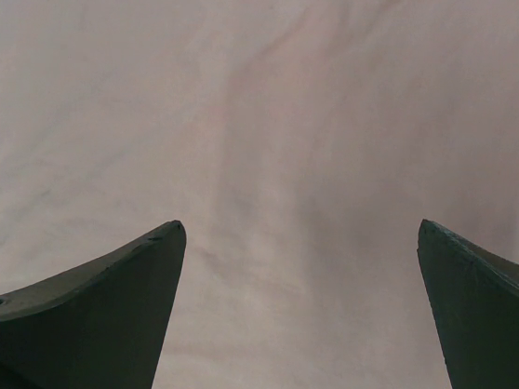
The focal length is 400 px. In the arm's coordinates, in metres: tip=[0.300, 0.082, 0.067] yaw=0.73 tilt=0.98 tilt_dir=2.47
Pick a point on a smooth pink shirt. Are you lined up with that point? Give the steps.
Smooth pink shirt: pixel (284, 98)
Where the gripper would land if lowered vertically: (330, 225)
Error right in the picture ≈ -0.024 m
Error up in the picture ≈ 0.067 m
Picture right, in the arm's axes = (cos(yaw), sin(yaw)) = (cos(0.73), sin(0.73)) = (0.745, 0.667)
Picture up, in the arm's axes = (-sin(yaw), cos(yaw)) = (-0.667, 0.745)
Move = error right × picture right + error up × picture up = -0.024 × (0.745, 0.667) + 0.067 × (-0.667, 0.745) = (-0.063, 0.034) m
New position = tip + move = (0.300, 0.082) + (-0.063, 0.034) = (0.237, 0.116) m
Distance to move = √((-0.063)² + 0.034²) = 0.072 m
Lined up (within 0.02 m)? 0.072 ≥ 0.02, so no
